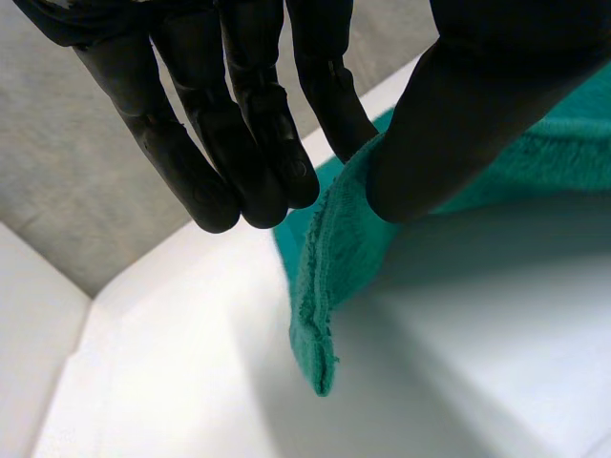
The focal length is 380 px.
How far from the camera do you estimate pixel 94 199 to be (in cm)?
47.8

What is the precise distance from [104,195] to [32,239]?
104 millimetres

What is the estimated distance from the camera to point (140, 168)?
1.564 ft

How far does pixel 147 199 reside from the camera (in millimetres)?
497

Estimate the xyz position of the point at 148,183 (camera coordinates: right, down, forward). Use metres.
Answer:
(-0.206, -0.063, 0.488)

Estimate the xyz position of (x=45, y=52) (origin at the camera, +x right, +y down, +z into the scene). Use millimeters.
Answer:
(-282, -194, 402)

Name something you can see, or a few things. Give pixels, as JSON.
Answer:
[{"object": "towel", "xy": [329, 267]}]

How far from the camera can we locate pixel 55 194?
0.461 meters

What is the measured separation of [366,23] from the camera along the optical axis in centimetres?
50.7

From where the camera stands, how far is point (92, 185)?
0.470 m

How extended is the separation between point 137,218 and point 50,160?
0.120 meters

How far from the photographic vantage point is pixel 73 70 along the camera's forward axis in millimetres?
416

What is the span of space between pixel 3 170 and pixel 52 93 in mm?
109

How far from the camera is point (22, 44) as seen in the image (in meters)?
0.396
